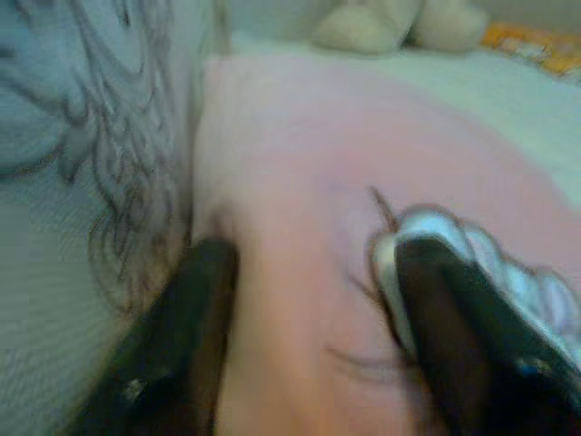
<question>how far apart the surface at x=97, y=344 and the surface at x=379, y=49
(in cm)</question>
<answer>Roughly 98.5cm.</answer>
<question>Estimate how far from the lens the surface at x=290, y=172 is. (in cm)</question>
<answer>Looks like 11.9cm.</answer>
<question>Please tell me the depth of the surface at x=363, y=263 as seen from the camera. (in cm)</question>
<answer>That's 10.1cm.</answer>
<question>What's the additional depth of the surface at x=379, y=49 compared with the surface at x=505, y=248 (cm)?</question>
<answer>By about 79.2cm.</answer>
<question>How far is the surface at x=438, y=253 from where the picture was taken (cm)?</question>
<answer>The camera is 9.0cm from the surface at x=438, y=253.</answer>
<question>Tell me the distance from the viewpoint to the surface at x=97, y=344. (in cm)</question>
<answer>Maybe 8.0cm.</answer>
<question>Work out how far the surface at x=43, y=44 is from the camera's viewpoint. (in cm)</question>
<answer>Somewhere near 8.1cm.</answer>
